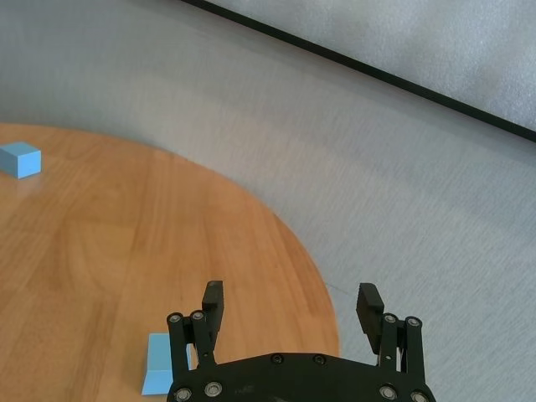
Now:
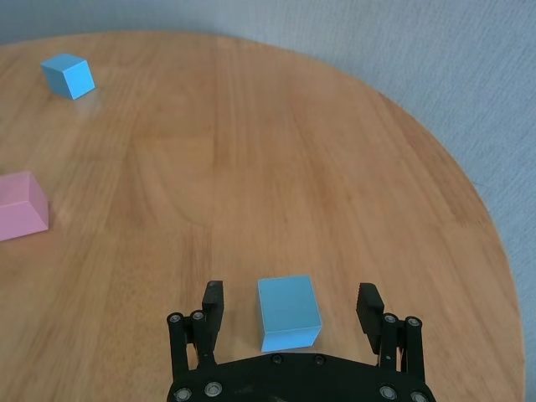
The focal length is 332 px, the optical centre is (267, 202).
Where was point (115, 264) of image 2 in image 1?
[29, 317]
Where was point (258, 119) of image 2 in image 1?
[175, 219]
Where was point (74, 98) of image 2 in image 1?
[19, 177]
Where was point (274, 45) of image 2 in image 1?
[200, 164]
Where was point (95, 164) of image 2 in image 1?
[27, 234]
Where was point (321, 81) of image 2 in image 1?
[230, 198]
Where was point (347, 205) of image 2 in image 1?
[231, 292]
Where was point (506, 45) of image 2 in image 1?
[357, 195]
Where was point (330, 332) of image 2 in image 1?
hidden
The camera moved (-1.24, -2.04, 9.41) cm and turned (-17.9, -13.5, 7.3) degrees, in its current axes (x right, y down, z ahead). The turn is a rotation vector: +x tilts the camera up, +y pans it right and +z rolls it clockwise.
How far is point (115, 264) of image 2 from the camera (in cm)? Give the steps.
In image 1: (29, 317)
Lens distortion: small
Without the rotation = (29, 317) rotated by (17.9, 13.5, -7.3) degrees = (149, 222)
Shift in y = 222 − 264 = -42 px
Pixels from centre = 222 − 202 = 20 px
Depth = (focal length × move down − pixels from centre × move ahead) / shift = (332 × (-2.04) − 20 × 9.41) / (-42) = (-677.28 − 188.2) / (-42) = -865.48 / (-42) = 20.6 cm
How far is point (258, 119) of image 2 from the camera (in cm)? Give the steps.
In image 1: (175, 219)
Lens distortion: small
Without the rotation = (175, 219) rotated by (17.9, 13.5, -7.3) degrees = (251, 121)
Shift in x = 251 − 258 = -7 px, too small to triangulate
Estimated depth ≈ 33.8 cm
